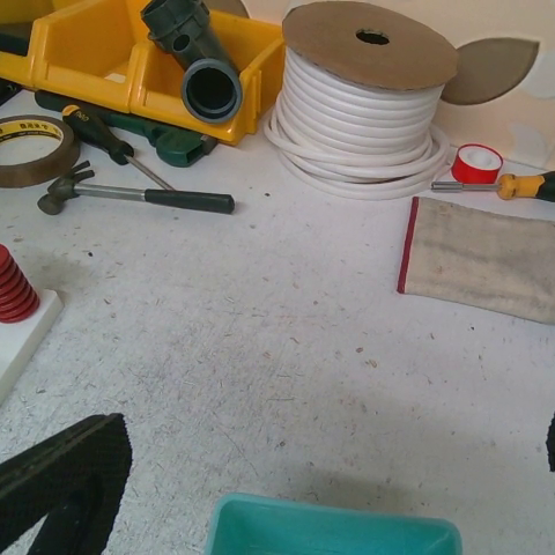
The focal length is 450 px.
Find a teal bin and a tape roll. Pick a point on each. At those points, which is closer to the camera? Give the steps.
Teal bin: pixel (250, 525), depth ~ 21.3 cm
Tape roll: pixel (15, 176), depth ~ 40.8 cm
Depths: 21.3 < 40.8
Answer: teal bin
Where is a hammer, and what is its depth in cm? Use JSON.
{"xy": [67, 187], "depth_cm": 40.2}
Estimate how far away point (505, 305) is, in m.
0.362
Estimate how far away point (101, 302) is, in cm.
33.9
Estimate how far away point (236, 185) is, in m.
0.448
